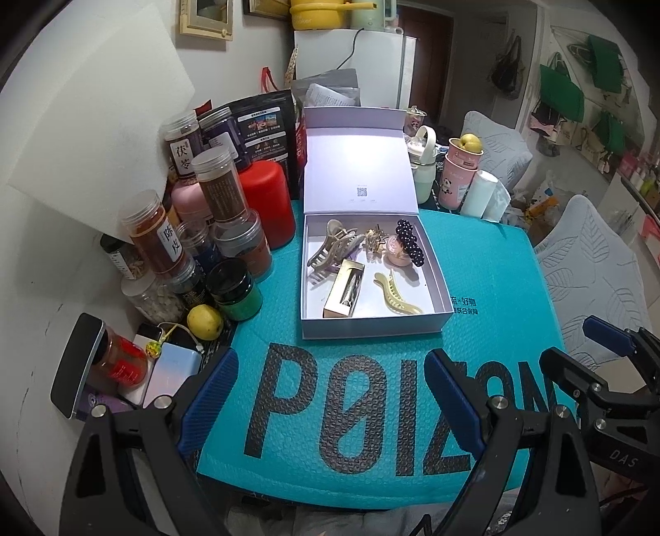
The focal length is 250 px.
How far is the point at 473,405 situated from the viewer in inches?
2.71

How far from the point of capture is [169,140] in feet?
0.945

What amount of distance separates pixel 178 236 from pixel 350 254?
29.6cm

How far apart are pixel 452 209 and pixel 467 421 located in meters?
0.630

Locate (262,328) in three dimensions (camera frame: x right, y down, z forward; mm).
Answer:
(-105, 79, 387)

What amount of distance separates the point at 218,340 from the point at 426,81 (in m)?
4.043

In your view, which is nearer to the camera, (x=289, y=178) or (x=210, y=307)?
(x=210, y=307)

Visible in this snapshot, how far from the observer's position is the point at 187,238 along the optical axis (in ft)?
1.131

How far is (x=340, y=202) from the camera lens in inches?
18.39

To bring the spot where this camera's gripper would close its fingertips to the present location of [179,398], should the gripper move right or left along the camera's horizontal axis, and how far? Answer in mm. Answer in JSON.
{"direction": "left", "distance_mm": 53}

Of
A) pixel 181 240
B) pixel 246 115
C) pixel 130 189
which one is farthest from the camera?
pixel 246 115

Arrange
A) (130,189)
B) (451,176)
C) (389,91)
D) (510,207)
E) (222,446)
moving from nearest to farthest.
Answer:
(130,189)
(222,446)
(451,176)
(389,91)
(510,207)

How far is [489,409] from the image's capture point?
6.5cm

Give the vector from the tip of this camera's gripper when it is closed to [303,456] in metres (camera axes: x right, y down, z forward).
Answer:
(-0.032, 0.193, 0.137)

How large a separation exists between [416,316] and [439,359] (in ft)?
0.823

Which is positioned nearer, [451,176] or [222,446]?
[222,446]

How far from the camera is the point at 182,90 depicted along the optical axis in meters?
0.306

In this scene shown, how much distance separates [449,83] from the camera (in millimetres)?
2463

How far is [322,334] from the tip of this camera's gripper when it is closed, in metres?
0.238

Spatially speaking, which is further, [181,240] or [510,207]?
[510,207]

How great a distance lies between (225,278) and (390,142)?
43.9cm

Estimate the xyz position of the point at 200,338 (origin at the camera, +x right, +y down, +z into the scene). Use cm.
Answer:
(-19.8, 9.2, 35.0)

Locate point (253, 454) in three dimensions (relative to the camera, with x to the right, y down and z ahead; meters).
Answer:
(-0.099, 0.232, 0.265)

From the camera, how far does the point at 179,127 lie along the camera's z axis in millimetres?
281

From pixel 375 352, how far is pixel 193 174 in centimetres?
40.1

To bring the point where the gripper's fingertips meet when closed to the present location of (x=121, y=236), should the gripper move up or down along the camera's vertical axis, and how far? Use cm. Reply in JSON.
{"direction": "up", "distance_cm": 9.1}

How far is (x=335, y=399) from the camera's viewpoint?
32.0 cm
